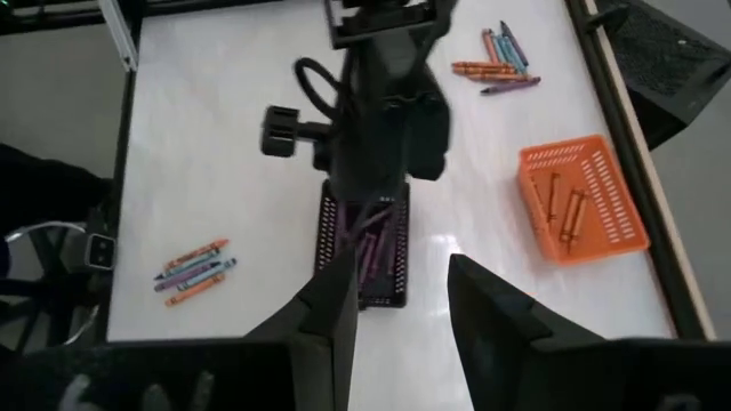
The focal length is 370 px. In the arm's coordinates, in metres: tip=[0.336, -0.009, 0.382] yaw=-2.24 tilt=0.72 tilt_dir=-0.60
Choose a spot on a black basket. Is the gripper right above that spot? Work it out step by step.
Black basket: pixel (382, 290)
Where the gripper would land: (396, 325)
Error right in the picture ≈ -0.018 m
Error up in the picture ≈ 0.043 m
Picture right, in the arm's axes = (cos(yaw), sin(yaw)) = (cos(-2.24), sin(-2.24)) = (-0.620, -0.784)
Picture up, in the arm's axes = (-sin(yaw), cos(yaw)) = (0.784, -0.620)
Move = error right × picture right + error up × picture up = -0.018 × (-0.620, -0.784) + 0.043 × (0.784, -0.620) = (0.045, -0.013) m
Target = tip + move = (0.336, -0.009) + (0.045, -0.013) = (0.381, -0.022) m
Length of the move = √(0.045² + (-0.013)²) = 0.047 m
Lined up (within 0.02 m)? 0.047 ≥ 0.02, so no
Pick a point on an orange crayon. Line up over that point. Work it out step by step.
Orange crayon: pixel (217, 279)
Where the gripper would land: (396, 325)
Error right in the picture ≈ -0.238 m
Error up in the picture ≈ 0.059 m
Picture right, in the arm's axes = (cos(yaw), sin(yaw)) = (cos(-2.24), sin(-2.24)) = (-0.620, -0.784)
Picture up, in the arm's axes = (-sin(yaw), cos(yaw)) = (0.784, -0.620)
Move = error right × picture right + error up × picture up = -0.238 × (-0.620, -0.784) + 0.059 × (0.784, -0.620) = (0.194, 0.150) m
Target = tip + move = (0.336, -0.009) + (0.194, 0.150) = (0.530, 0.141) m
Length of the move = √(0.194² + 0.150²) = 0.245 m
Lined up before moving (within 0.02 m)? 0.245 ≥ 0.02, so no
